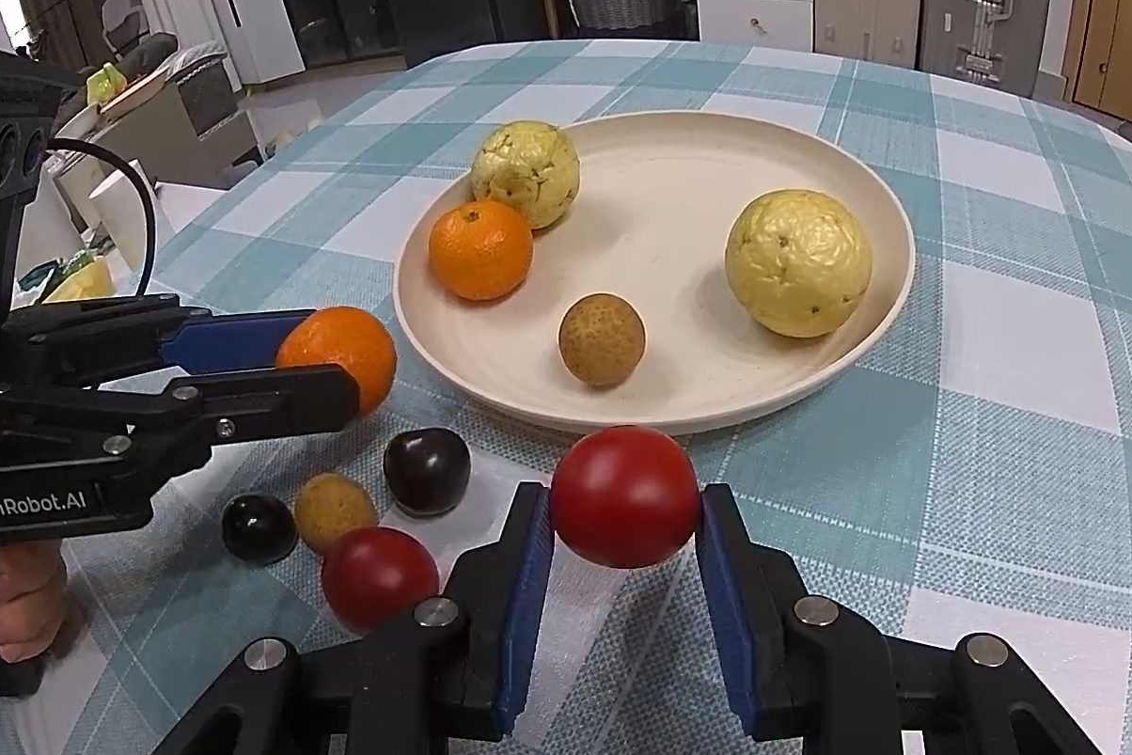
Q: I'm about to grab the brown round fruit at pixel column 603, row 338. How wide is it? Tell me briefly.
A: Approximately 0.028 metres.
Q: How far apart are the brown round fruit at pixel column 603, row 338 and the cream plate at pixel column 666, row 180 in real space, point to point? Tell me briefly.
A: Best guess: 0.135 metres.
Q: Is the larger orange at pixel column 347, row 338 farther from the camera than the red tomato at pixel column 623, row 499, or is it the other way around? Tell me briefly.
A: The larger orange is farther.
